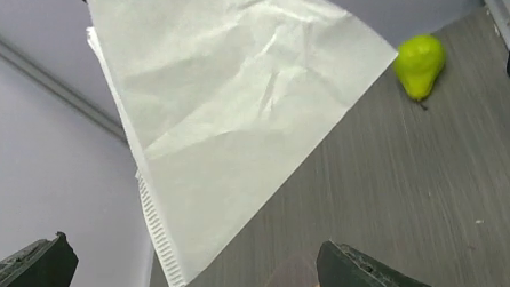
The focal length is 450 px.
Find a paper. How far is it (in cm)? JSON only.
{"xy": [232, 69], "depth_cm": 15.2}
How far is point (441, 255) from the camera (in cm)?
55.3
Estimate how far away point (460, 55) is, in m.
0.672
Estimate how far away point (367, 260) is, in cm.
12.4
